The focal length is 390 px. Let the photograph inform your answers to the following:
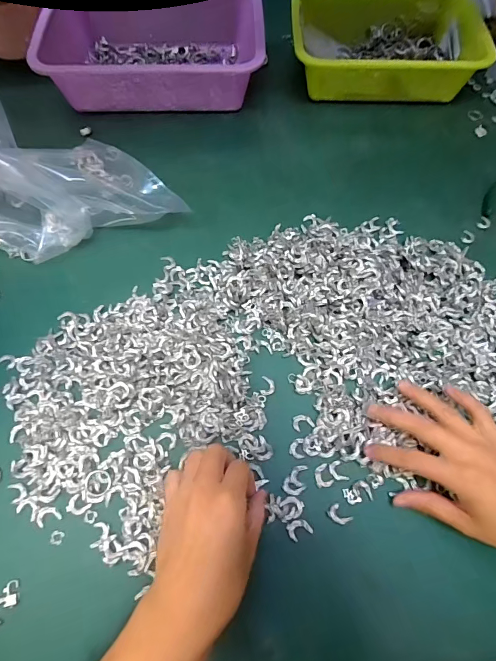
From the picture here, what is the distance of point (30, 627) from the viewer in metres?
0.29

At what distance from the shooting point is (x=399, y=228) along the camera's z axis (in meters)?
0.47

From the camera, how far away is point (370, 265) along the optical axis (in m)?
0.42

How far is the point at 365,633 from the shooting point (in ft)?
0.97

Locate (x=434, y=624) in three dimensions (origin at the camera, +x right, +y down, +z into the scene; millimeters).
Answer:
(138, 218, 294)

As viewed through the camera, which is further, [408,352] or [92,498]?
[408,352]

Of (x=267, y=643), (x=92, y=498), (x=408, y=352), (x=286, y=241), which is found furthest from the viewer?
(x=286, y=241)

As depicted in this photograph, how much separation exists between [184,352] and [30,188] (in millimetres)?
226

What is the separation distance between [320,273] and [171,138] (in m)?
0.31

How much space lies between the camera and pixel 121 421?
0.36 m

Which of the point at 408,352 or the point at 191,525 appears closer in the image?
the point at 191,525

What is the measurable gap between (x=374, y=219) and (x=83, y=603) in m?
0.47

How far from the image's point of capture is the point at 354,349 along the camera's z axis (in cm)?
38.0

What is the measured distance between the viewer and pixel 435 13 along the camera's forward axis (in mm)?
590

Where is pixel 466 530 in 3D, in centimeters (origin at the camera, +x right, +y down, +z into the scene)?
(16.4, 15.0, 29.7)

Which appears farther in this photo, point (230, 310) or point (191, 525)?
point (230, 310)

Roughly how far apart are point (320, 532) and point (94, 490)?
0.628 ft

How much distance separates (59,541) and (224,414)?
0.17m

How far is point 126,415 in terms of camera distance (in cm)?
36.4

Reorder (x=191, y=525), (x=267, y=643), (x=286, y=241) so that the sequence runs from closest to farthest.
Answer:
(x=191, y=525) → (x=267, y=643) → (x=286, y=241)

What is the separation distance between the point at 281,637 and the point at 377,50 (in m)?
0.74

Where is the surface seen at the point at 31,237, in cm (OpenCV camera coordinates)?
(-23.8, -10.3, 42.9)

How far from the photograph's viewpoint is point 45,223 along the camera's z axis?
41.8 cm
